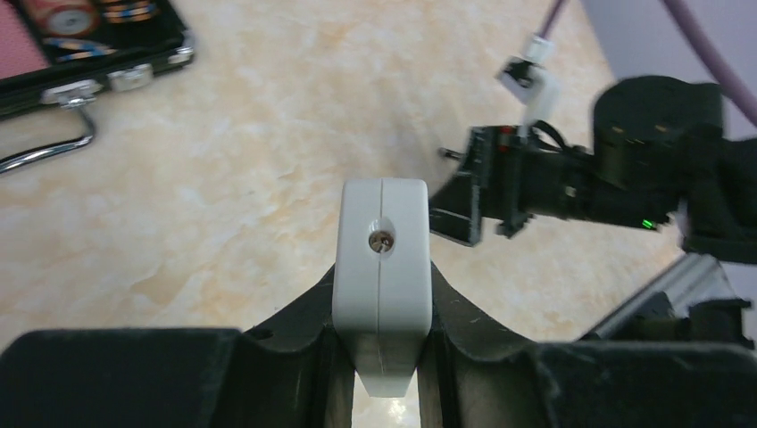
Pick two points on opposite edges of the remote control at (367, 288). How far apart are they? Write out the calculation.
True size: about 2.1 cm
Edge pixels: (333, 288), (431, 288)
Size in pixels = 431 - 333 = 98 px
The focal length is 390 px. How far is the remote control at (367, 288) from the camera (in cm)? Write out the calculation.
Depth = focal length * true size / size in pixels = 390 * 2.1 / 98 = 8.4 cm
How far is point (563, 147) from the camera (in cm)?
32.4
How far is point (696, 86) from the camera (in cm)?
22.8
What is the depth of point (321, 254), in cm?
37.2
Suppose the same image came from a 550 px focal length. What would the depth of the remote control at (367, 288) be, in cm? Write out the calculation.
Depth = focal length * true size / size in pixels = 550 * 2.1 / 98 = 11.8 cm
